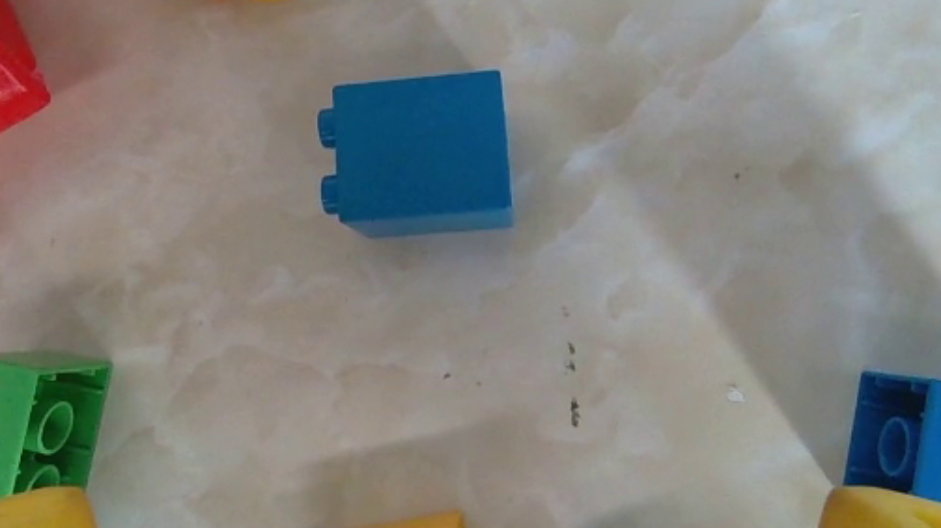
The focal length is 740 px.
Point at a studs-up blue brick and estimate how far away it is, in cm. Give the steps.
Pixel: (419, 142)
Endpoints: (337, 161), (507, 148)
Span in the image = sqrt((507 - 337)^2 + (161 - 148)^2) = 170 px
Physical span ≈ 3.8 cm
Depth = focal length * physical span / span in the image = 740 * 3.8 / 170 = 16.5 cm
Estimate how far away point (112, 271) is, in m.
0.20
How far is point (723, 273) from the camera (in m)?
0.19
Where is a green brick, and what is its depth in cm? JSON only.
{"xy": [25, 422], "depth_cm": 16.6}
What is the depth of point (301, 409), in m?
0.19
